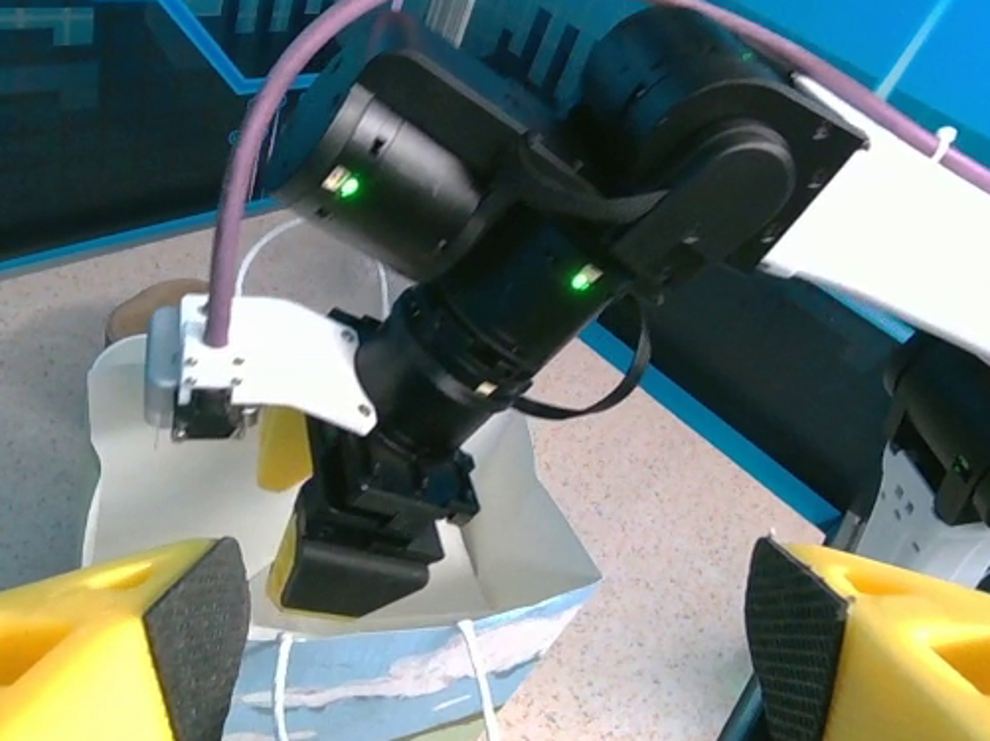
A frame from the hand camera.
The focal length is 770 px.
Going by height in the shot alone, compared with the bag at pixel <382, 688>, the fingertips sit higher.
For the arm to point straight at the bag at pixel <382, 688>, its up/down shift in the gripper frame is 21.3cm down.
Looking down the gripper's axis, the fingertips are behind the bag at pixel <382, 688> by 13.8cm.
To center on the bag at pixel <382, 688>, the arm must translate left.
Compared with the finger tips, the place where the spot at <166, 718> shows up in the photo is lower.
